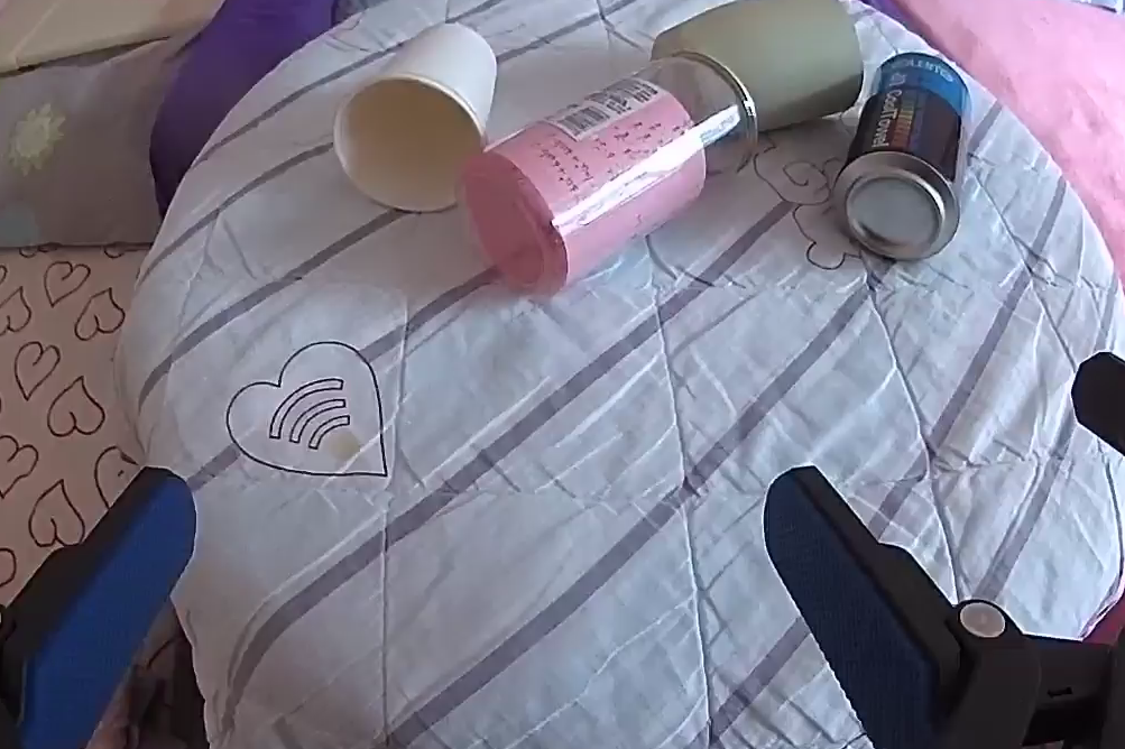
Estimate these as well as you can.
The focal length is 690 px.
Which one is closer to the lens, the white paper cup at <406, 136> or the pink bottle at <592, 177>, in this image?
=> The pink bottle is in front.
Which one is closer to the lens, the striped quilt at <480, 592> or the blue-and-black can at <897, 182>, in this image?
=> The striped quilt is in front.
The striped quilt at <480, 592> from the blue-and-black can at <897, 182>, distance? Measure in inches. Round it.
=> roughly 10 inches
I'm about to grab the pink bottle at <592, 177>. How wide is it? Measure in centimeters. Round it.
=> I'd say 6 centimeters.
